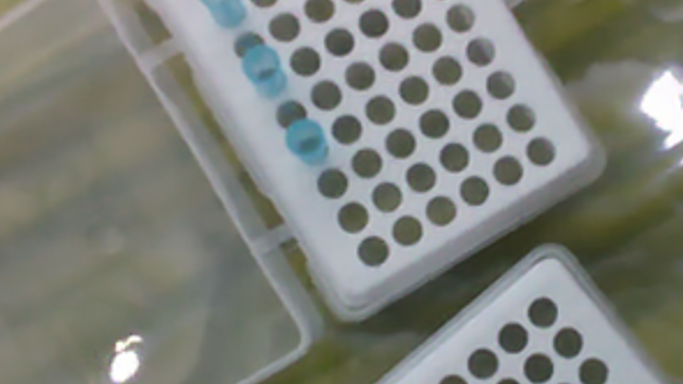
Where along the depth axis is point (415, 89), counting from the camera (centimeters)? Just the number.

28.4

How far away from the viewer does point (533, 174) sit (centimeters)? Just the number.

27.7

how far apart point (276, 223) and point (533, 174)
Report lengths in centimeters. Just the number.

8.2

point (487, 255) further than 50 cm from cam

No

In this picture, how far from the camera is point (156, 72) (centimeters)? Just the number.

29.7

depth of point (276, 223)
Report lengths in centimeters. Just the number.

31.7

